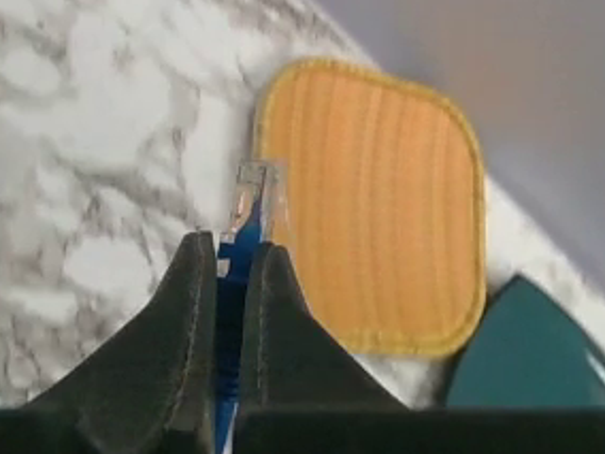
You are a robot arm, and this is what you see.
* **closer: pixel (113, 24) or pixel (478, 339):** Pixel (113, 24)
* **distance pixel (273, 45) to pixel (79, 235):** 195 mm
* **pixel (79, 235) depth estimate:** 480 mm
* **pixel (365, 105) camera depth:** 591 mm
* **range offset pixel (518, 248) behind pixel (273, 45):** 108 mm
* **pixel (527, 133) observed depth:** 627 mm
